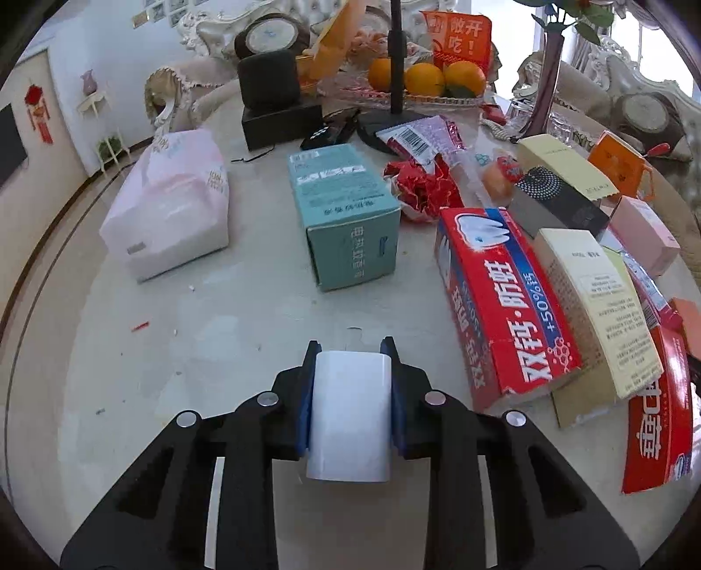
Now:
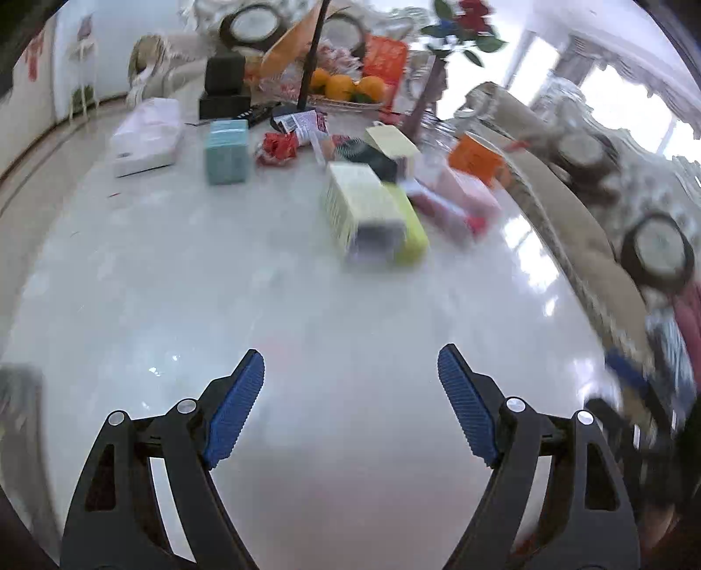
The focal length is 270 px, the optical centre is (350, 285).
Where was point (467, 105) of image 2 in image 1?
[523, 81]
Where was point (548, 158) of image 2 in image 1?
[616, 127]
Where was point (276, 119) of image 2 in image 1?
[382, 135]
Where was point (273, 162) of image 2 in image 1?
[422, 220]
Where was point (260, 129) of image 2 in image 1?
[353, 152]
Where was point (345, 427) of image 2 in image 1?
out of view
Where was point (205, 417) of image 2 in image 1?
on the gripper
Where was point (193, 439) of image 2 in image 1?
on the gripper
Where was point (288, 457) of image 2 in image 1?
out of view
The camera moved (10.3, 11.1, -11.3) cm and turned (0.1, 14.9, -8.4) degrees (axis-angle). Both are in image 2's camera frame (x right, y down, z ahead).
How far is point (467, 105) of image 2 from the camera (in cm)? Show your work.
Same point in image 1: (523, 81)
Lens distortion: too large to triangulate
Estimated depth ≈ 115.7 cm
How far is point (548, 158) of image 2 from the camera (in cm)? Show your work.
Same point in image 1: (616, 127)
Lens distortion: too large to triangulate
Estimated depth ≈ 104.1 cm
